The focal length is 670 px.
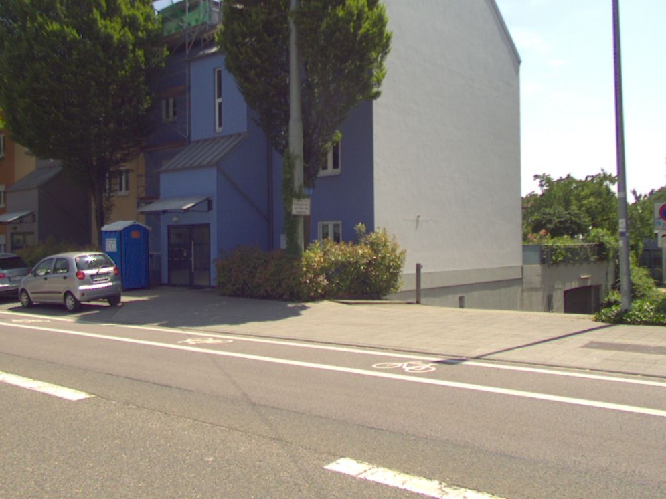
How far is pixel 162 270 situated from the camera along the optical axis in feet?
87.3

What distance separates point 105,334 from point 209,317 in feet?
11.0

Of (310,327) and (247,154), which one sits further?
(247,154)

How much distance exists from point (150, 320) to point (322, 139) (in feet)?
22.4

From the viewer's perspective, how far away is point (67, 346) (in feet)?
32.9

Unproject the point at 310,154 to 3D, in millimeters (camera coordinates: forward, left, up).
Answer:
(18865, 639, 2627)

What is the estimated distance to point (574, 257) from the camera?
35.2 m

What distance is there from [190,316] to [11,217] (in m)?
17.5

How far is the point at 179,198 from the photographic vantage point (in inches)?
869

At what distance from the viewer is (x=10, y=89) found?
892 inches

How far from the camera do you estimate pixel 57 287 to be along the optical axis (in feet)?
55.4

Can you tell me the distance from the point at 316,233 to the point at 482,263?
7.92 metres

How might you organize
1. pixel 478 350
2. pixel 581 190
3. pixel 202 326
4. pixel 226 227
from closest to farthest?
1. pixel 478 350
2. pixel 202 326
3. pixel 226 227
4. pixel 581 190

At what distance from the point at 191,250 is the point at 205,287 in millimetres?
2137

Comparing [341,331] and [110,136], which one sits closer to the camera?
[341,331]

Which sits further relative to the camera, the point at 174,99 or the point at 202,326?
the point at 174,99

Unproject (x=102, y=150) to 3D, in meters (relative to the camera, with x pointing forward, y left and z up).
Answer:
(23.04, 8.19, 3.41)

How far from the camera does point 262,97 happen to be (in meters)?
18.5

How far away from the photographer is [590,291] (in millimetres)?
44668

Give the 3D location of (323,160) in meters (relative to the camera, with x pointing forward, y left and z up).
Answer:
(19.14, 0.30, 2.49)

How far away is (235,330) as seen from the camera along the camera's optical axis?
43.6 feet

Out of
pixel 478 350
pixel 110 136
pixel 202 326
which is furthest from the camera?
pixel 110 136

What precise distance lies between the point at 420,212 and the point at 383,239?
3111mm
